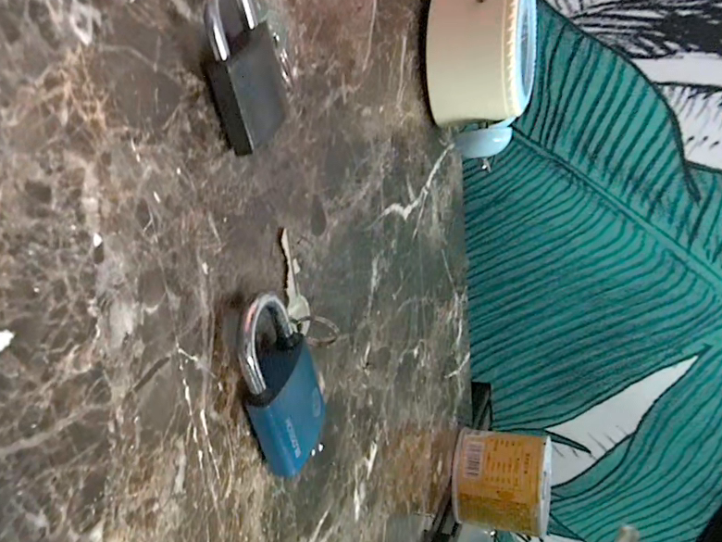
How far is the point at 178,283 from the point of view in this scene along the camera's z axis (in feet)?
0.58

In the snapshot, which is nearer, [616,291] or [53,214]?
[53,214]

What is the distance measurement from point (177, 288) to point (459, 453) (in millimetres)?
399

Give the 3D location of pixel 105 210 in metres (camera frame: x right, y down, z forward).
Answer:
(-0.064, -0.015, 0.149)

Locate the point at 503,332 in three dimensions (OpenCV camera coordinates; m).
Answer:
(0.124, 0.057, 0.651)

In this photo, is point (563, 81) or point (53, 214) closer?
point (53, 214)

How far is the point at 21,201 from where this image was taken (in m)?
0.12

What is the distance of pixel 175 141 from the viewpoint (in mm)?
178

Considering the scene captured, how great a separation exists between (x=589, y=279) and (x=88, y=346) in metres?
0.54

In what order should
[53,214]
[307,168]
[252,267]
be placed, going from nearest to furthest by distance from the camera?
1. [53,214]
2. [252,267]
3. [307,168]

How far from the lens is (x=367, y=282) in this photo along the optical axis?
339 mm

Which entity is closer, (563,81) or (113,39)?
(113,39)

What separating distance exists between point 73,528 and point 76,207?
0.239 feet

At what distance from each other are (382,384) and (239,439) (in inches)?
6.38

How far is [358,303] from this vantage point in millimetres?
327

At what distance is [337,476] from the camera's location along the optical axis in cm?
30.0

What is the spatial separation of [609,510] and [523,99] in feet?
1.34

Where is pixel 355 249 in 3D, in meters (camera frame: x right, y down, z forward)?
(-0.006, -0.009, 0.321)

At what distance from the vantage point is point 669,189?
0.58 meters

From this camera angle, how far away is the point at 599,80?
22.80 inches

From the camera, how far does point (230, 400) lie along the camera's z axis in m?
0.21

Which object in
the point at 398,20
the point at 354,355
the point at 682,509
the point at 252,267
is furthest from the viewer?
the point at 682,509

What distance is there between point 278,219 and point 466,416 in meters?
0.38
